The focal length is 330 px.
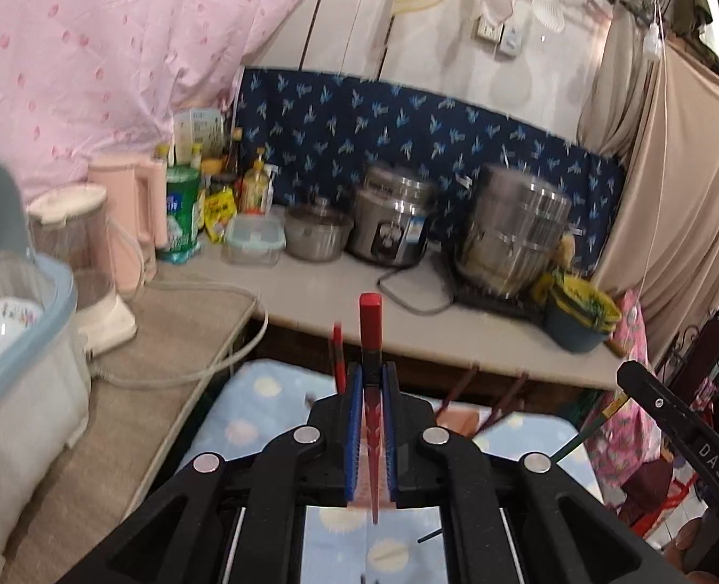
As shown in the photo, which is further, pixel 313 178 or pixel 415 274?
pixel 313 178

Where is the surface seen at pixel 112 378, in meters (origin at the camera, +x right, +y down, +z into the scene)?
(-0.349, 0.124, 0.354)

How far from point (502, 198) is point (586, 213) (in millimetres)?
530

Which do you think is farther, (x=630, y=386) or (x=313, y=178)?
(x=313, y=178)

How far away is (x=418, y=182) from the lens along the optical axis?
32.33 inches

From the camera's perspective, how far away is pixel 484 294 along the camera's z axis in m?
0.832

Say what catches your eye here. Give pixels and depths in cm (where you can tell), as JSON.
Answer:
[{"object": "lidded dish bin", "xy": [2, 335]}, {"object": "red chopstick", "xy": [370, 324]}, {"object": "pink kettle", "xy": [130, 228], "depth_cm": 47.9}]

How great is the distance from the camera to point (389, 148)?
101.6 cm

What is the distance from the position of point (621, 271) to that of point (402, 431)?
131.6 cm

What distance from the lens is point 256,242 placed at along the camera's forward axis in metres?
0.743

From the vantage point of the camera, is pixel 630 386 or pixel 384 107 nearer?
pixel 630 386

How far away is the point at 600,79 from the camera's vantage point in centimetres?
80.4

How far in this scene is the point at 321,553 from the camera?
299 millimetres

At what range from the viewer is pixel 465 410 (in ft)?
1.222

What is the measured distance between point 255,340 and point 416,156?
0.819 meters

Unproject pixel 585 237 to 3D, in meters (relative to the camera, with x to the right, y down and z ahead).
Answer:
(0.818, -0.196, 0.971)

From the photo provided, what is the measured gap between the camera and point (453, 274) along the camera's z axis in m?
0.891

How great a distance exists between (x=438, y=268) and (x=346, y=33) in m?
0.911
